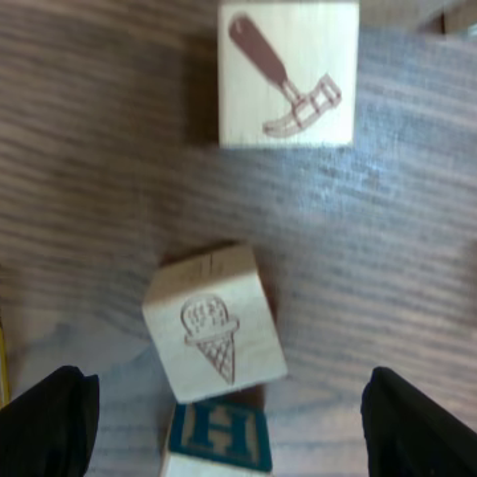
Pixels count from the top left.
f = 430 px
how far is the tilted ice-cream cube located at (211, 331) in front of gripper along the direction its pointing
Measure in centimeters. About 1.4 centimeters.
